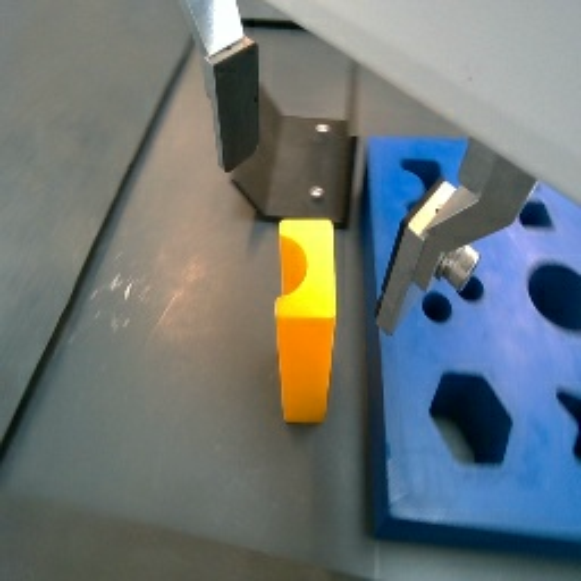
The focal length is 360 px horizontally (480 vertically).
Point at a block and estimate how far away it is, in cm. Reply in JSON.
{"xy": [305, 309], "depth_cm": 16.7}
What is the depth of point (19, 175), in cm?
28.5
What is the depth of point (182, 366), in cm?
26.8
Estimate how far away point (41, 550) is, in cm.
18.7
